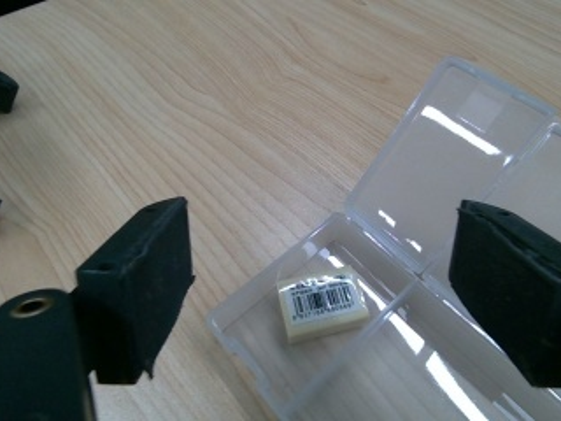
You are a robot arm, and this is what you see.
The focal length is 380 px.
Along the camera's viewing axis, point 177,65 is 10.2 in out.
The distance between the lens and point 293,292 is 5.9 in.
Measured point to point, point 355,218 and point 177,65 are 6.9 in apart.
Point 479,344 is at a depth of 5.8 in.
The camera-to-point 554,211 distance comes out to 5.0 in.
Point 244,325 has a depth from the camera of 6.1 in.
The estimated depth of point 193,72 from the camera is 10.0 in.
